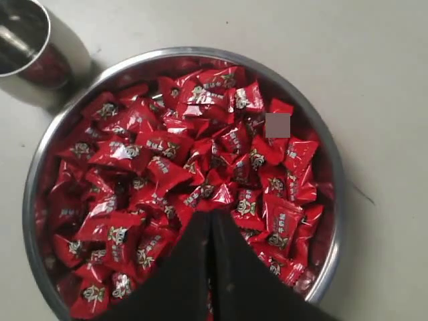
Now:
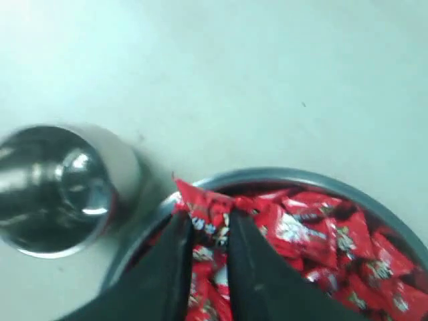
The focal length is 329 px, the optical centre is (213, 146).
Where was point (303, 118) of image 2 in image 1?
[225, 31]
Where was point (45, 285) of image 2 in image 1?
[14, 163]
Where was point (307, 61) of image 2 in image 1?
out of view
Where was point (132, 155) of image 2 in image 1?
[86, 51]
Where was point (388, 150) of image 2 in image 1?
[293, 51]
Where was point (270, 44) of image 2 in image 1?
out of view
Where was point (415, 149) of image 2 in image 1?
[316, 49]
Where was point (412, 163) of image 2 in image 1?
[313, 60]
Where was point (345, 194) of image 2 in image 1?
[241, 62]
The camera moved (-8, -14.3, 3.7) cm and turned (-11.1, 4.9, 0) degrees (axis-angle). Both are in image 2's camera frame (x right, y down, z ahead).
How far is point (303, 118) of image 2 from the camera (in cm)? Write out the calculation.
Match in image 1: (225, 31)
Lens distortion: small
Without the rotation = (225, 31) rotated by (11.1, -4.9, 0) degrees = (197, -47)
Shift in y = -47 − 118 = -165 px
Pixels from centre = -47 − 146 = -193 px
Depth = (focal length × move down − pixels from centre × move ahead) ÷ shift = (329 × (-14.3) − (-193) × 3.7) ÷ (-165) = (-4704.7 − (-714.1)) ÷ (-165) = -3990.6 ÷ (-165) = 24.2 cm
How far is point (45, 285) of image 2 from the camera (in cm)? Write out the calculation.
Match in image 1: (14, 163)
Lens distortion: small
Without the rotation = (14, 163) rotated by (11.1, -4.9, 0) degrees = (-29, 98)
Shift in y = 98 − 285 = -187 px
Pixels from centre = 98 − 146 = -48 px
Depth = (focal length × move down − pixels from centre × move ahead) ÷ shift = (329 × (-14.3) − (-48) × 3.7) ÷ (-187) = (-4704.7 − (-177.6)) ÷ (-187) = -4527.1 ÷ (-187) = 24.2 cm
